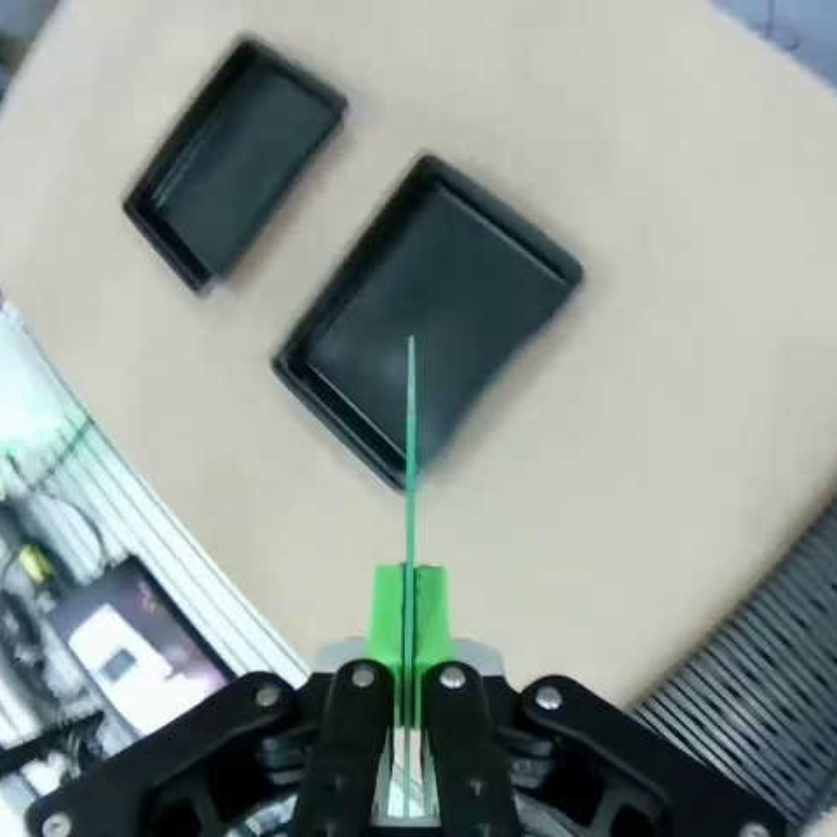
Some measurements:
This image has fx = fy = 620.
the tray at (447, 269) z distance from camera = 0.42 meters
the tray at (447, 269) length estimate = 0.19 meters
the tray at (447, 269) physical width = 0.13 meters
